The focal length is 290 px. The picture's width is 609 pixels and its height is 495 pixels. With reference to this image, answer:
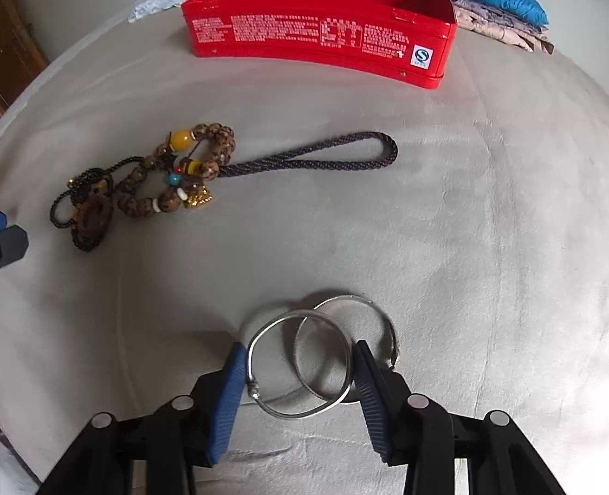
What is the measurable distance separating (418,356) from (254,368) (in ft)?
0.24

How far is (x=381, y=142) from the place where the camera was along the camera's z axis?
169mm

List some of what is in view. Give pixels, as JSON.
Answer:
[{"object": "cord", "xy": [313, 159]}]

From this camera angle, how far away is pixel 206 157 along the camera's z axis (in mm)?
167

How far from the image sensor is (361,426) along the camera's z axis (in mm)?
104

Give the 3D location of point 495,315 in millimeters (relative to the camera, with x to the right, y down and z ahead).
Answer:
(100, 33, 121)

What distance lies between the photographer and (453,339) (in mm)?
118

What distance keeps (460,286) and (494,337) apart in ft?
0.11

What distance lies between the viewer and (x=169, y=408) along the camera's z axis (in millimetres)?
64

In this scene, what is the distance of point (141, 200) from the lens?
0.480 ft

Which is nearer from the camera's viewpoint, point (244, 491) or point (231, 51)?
point (244, 491)

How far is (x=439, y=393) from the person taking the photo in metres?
0.11

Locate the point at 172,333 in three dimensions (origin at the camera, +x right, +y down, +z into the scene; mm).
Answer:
(-64, 40, 123)

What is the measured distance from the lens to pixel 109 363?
0.12 m

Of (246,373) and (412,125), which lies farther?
(412,125)

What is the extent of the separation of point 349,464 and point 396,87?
252 mm

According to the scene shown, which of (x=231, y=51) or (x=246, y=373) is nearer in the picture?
(x=246, y=373)
